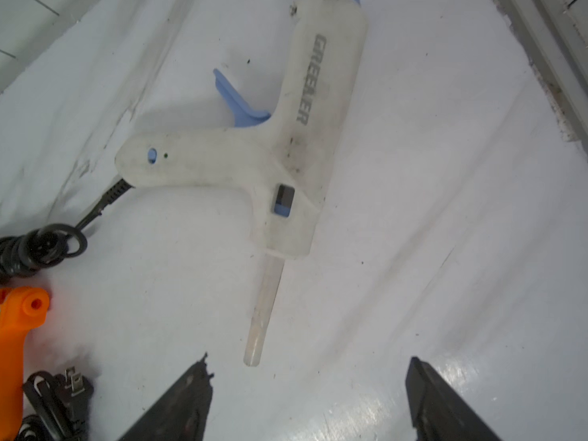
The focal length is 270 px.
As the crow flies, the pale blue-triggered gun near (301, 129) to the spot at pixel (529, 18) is 6.2 inches.
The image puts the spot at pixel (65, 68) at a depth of 8.7 inches.
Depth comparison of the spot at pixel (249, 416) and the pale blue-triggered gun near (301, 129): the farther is the spot at pixel (249, 416).
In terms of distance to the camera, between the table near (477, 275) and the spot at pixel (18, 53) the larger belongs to the spot at pixel (18, 53).
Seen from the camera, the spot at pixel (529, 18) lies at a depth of 6.2 inches.
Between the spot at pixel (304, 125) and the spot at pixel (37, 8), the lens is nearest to the spot at pixel (304, 125).
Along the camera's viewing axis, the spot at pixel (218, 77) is 7.0 inches out.
